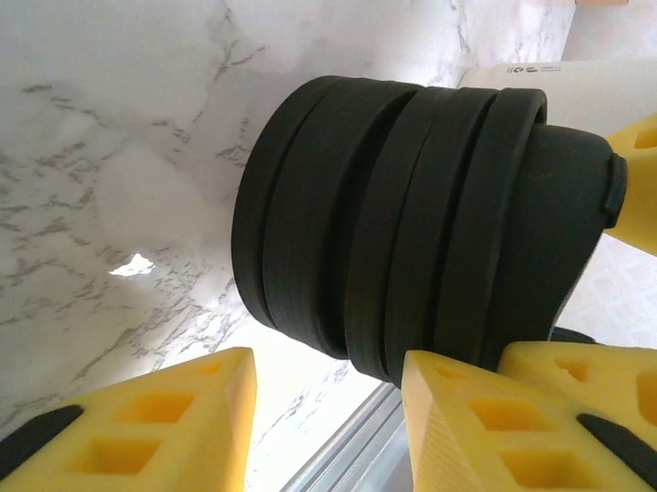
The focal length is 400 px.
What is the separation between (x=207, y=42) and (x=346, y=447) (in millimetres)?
235

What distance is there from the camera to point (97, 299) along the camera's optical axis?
0.080m

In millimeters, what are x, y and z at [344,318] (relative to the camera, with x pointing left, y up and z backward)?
(-4, -18, -100)

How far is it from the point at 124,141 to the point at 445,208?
65 millimetres

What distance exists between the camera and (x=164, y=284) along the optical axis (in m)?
0.094

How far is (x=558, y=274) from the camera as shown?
0.260 ft

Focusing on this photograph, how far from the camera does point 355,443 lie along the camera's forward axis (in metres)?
0.259

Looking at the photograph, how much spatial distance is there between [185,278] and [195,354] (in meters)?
0.024

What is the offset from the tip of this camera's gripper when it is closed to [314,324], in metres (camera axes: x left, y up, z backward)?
(0.004, 0.009, -0.008)

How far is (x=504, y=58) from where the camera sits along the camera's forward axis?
299mm

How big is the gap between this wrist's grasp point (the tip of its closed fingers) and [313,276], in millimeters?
22

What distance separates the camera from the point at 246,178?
0.104m

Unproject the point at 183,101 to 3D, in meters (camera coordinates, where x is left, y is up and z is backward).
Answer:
(0.030, 0.030, -0.084)

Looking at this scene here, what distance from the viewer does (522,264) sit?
0.081 meters

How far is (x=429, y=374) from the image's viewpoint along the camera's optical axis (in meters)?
0.077

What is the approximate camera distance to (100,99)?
0.230ft

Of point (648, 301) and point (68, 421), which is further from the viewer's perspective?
point (648, 301)

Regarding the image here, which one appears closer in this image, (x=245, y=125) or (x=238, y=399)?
(x=238, y=399)

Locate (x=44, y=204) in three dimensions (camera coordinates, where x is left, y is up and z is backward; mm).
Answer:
(48, 7, -68)

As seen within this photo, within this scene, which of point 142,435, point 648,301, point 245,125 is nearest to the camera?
point 142,435

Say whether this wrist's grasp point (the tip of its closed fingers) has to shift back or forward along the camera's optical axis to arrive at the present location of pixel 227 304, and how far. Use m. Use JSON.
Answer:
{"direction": "forward", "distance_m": 0.019}

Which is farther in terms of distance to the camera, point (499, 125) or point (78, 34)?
point (499, 125)

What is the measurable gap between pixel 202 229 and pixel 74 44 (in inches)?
1.80

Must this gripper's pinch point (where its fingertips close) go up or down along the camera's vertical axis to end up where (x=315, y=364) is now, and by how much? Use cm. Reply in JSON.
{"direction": "down", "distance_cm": 2.2}

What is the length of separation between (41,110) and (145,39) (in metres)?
0.023

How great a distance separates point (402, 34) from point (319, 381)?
0.495ft

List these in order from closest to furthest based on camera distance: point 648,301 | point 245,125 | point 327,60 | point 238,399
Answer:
point 238,399 < point 245,125 < point 327,60 < point 648,301
